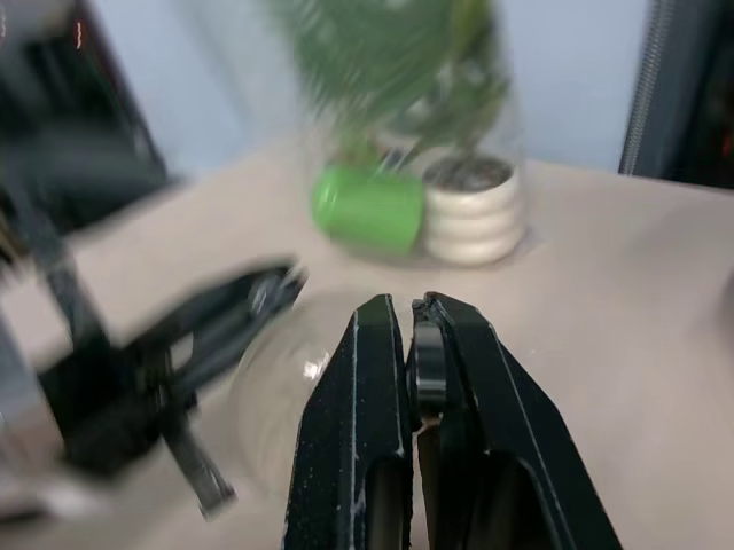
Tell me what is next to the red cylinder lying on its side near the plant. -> The cylinder is green; a white ribbed pot is beside it.
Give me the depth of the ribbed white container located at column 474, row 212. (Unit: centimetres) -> 35.7 cm, roughly.
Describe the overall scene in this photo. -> A black gripper reaches over a pale tabletop, with a blurry black mechanical arm or gripper to the left and a clear round object beneath them. Toward the back, a plant in a pale pot and a green object lying on its side sit close together. Much of the picture is blurred.
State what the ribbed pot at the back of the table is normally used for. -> It is normally used for holding a plant and its soil.
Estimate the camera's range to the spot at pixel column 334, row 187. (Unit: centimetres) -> 36.1 cm, roughly.
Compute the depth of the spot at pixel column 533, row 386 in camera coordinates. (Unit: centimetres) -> Depth: 6.7 cm.
